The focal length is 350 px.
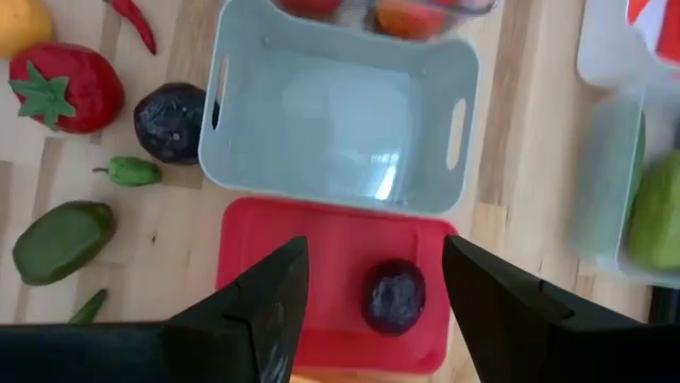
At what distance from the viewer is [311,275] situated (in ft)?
1.069

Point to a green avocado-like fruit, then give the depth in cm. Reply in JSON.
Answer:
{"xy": [62, 239], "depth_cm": 25.6}

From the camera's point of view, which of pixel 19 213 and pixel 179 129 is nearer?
pixel 179 129

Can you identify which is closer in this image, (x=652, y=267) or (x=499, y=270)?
(x=499, y=270)

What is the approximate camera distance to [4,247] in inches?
11.33

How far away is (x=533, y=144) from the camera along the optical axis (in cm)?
35.9

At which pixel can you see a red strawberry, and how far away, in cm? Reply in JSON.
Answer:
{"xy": [58, 86], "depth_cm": 23.8}

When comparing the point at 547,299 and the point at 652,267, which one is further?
the point at 652,267

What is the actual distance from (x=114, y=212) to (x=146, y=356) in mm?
320

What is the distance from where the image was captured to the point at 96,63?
253 mm

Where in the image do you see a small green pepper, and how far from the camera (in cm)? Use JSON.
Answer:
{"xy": [134, 169], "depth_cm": 28.6}

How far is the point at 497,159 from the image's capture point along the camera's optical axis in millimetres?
353

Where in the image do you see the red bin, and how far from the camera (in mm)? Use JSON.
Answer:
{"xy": [338, 251], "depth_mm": 329}

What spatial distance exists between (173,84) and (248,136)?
2.93 inches

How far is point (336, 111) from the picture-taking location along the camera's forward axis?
32.6 cm

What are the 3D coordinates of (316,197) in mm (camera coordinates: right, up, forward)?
(-21, -2, 248)

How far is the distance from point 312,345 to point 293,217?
113mm

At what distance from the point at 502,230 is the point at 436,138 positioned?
0.408 ft

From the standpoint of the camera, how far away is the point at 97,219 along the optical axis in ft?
0.883

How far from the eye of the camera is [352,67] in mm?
328

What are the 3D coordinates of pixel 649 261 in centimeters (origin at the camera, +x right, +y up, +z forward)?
(30.5, -6.7, 34.3)
